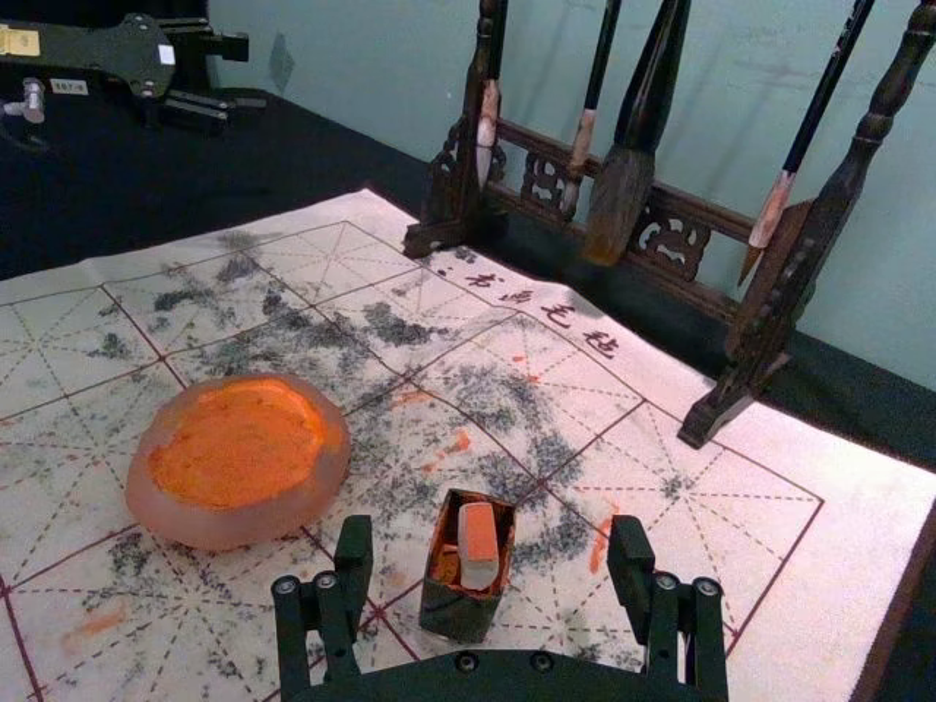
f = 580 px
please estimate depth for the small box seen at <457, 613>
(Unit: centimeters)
19.7 centimeters from the camera.
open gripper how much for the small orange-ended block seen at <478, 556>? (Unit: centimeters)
1.1 centimeters or so.
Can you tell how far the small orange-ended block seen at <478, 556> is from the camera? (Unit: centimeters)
Approximately 16.5 centimeters.
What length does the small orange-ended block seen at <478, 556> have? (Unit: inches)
That's around 1.1 inches.
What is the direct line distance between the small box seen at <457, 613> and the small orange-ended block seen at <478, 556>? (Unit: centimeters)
Close to 4.6 centimeters.
